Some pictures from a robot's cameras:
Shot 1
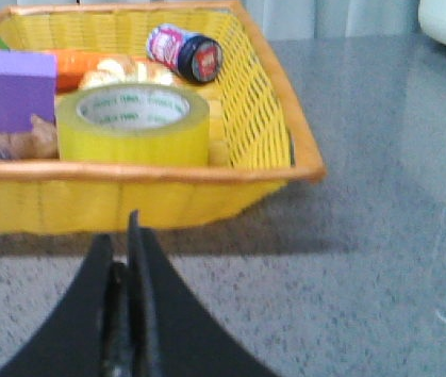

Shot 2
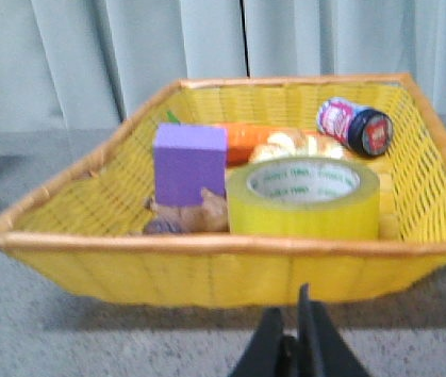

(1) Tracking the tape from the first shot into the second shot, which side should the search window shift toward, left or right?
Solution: Right.
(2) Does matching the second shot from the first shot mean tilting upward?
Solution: Yes.
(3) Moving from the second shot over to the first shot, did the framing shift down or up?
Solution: Down.
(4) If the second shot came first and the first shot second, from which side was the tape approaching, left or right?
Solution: Right.
